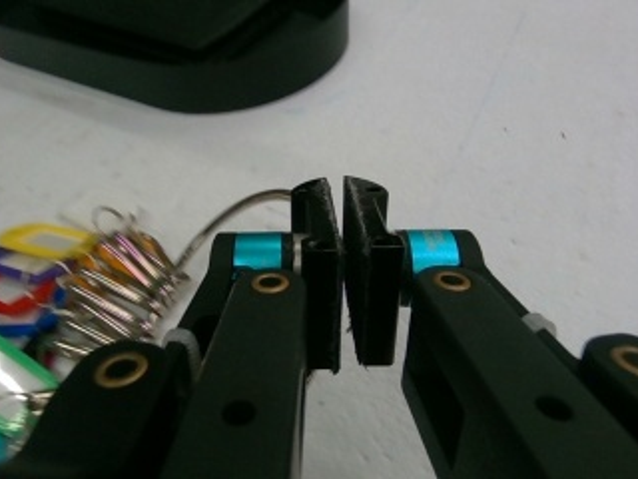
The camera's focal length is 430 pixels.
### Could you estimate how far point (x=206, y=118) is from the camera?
9.3in

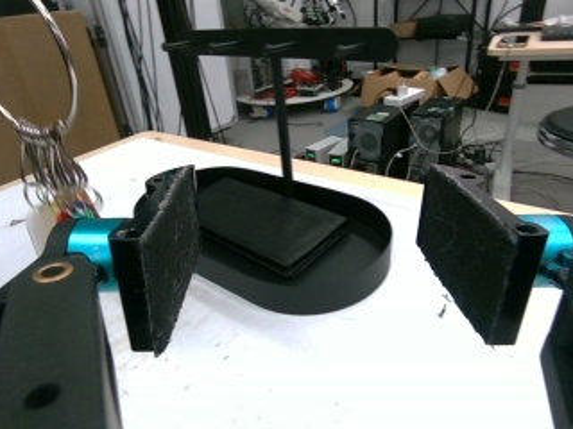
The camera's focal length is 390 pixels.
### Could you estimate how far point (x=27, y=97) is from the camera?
61.5in

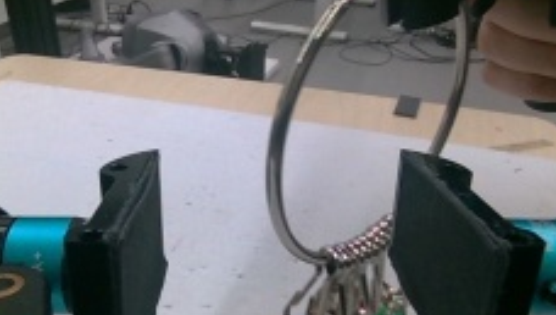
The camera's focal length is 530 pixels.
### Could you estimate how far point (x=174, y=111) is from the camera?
17.9in

